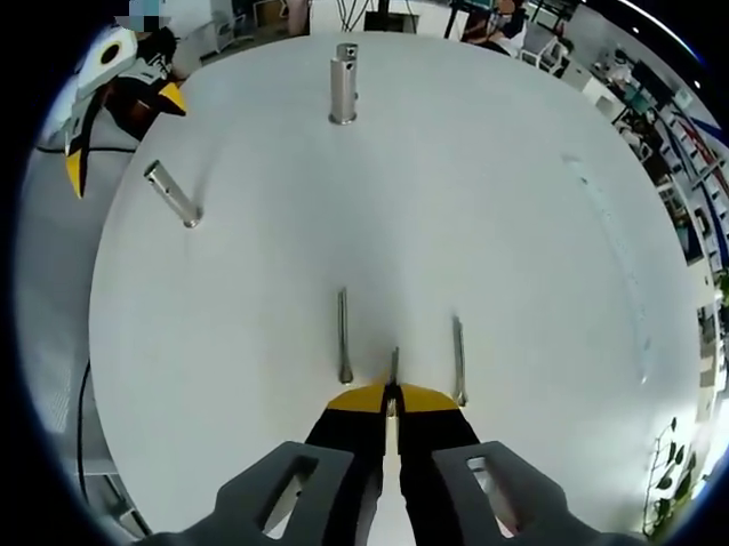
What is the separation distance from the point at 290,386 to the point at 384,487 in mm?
81

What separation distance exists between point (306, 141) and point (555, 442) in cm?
31.2

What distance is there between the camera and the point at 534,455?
100 millimetres

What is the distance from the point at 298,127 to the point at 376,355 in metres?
0.199

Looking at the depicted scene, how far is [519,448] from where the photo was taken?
0.340 feet

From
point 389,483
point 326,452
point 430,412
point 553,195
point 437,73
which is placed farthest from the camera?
point 437,73

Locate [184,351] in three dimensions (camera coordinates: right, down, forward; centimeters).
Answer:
(-11.8, 5.0, 12.0)

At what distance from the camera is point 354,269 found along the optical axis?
0.143 meters

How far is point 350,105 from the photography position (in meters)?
0.176

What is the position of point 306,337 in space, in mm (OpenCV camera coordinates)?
(-32, 35, 128)

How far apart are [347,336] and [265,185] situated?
12.4 centimetres

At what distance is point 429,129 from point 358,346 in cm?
19.4

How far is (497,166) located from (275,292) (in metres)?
0.207

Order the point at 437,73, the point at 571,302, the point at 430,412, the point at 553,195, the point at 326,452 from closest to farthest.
the point at 326,452 < the point at 430,412 < the point at 571,302 < the point at 553,195 < the point at 437,73

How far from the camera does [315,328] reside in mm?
130

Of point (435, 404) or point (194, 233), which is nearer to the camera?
point (435, 404)

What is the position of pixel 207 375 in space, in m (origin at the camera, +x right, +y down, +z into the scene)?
(-0.098, 0.061, 0.117)

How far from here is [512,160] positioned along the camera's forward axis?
18.6 centimetres

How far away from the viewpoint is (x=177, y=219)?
0.153 m

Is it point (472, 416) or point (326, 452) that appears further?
point (472, 416)

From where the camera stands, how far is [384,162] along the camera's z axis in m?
0.173

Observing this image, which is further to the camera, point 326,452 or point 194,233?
point 194,233

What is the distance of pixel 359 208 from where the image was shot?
15.7 centimetres
